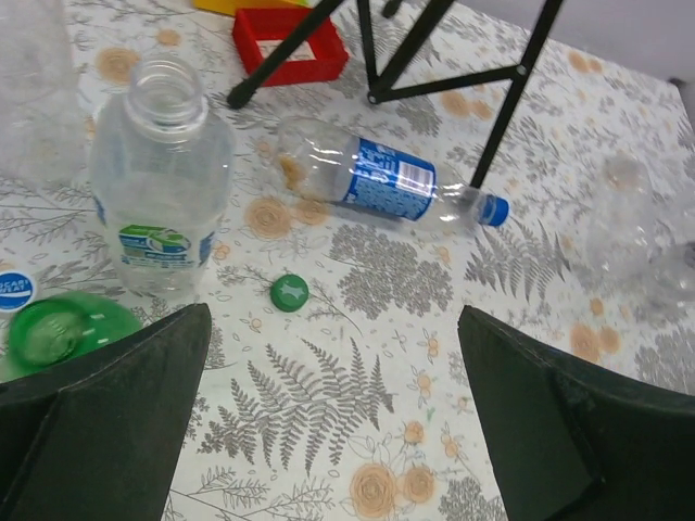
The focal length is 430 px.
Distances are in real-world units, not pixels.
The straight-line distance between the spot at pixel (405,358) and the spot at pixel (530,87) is 44 centimeters.
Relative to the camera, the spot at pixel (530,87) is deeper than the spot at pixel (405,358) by 20 centimeters.
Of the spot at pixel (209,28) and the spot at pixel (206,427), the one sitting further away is the spot at pixel (209,28).
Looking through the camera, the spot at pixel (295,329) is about 35 centimeters away.
